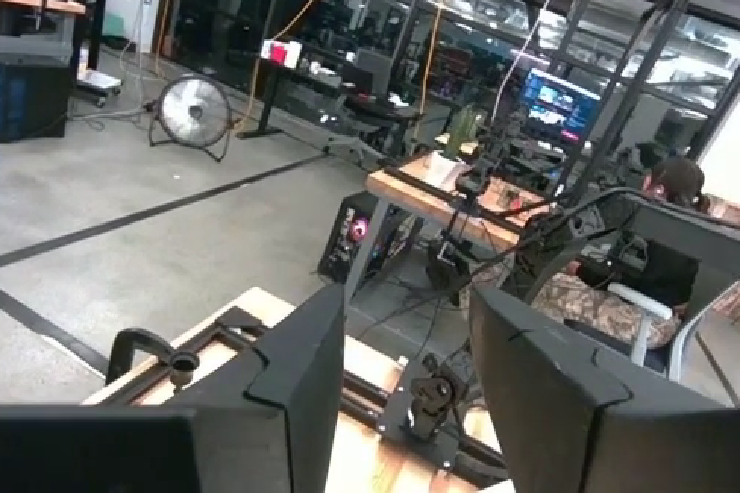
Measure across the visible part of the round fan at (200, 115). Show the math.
Real size ≈ 60.3 cm
Opposite edges: (153, 104), (230, 123)
Size in pixels = √((230 − 153)² + (123 − 104)²) = 79 px
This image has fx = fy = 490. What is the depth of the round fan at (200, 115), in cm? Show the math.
Depth = focal length × real size ÷ size in pixels = 490 × 60.3 ÷ 79 = 374.0 cm
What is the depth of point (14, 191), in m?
2.682
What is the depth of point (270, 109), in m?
5.303
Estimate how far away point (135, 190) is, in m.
3.179
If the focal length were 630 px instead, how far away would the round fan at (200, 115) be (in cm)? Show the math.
Depth = focal length × real size ÷ size in pixels = 630 × 60.3 ÷ 79 = 480.9 cm
